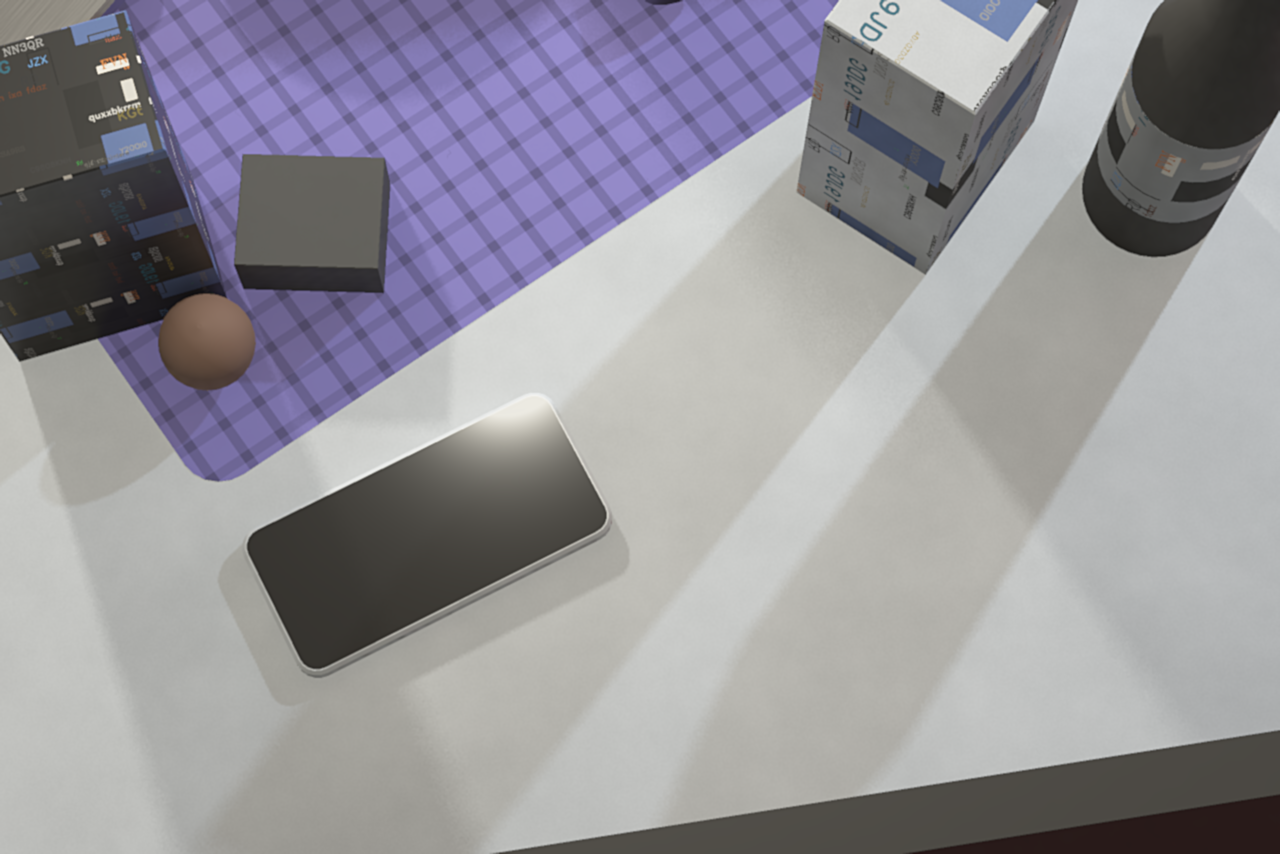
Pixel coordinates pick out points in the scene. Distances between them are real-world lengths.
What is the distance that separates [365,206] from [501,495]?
13.4cm

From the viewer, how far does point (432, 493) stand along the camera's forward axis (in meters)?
1.077

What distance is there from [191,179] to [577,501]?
0.214 meters

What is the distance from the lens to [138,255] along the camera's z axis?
1037 millimetres

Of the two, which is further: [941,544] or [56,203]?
[941,544]

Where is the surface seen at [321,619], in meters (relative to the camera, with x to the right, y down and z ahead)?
(-0.129, 0.078, 1.061)

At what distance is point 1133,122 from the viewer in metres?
1.028

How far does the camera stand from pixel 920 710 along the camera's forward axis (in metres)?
1.060

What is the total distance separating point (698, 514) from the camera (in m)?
1.084

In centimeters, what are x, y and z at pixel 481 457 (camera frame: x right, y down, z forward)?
(-6.5, 1.3, 108.2)

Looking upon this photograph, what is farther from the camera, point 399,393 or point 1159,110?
point 399,393

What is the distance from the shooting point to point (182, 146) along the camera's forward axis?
3.713 ft

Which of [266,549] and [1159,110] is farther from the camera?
[266,549]

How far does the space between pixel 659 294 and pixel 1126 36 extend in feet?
0.781

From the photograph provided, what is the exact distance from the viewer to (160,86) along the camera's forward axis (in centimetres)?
114.0

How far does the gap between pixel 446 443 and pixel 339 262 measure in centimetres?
8.7

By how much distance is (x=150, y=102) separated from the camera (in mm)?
963
